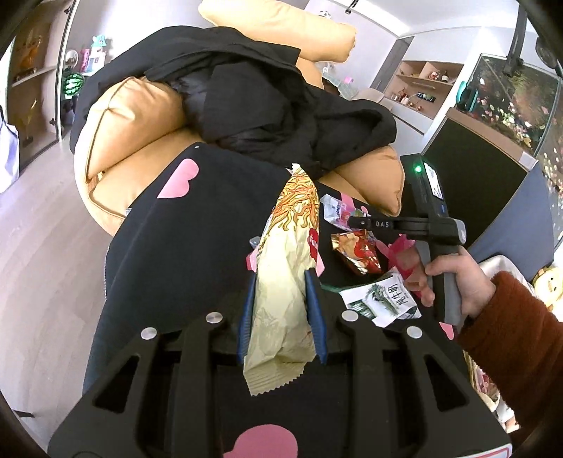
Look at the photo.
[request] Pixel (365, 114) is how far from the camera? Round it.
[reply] About 42cm.
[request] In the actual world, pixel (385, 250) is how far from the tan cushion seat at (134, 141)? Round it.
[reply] About 46cm.
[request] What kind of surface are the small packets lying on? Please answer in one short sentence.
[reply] They are lying on a flat surface with a polka-dot pattern.
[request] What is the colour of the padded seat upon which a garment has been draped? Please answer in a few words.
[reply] Tan, or light orange-beige.
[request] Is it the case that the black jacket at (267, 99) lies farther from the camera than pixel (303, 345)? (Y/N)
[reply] Y.
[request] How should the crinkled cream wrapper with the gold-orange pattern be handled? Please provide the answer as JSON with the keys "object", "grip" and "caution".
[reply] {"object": "crinkled cream wrapper", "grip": "pinch it gently between the two jaws", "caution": "it appears thin and flexible, so avoid tearing it or letting it slip"}
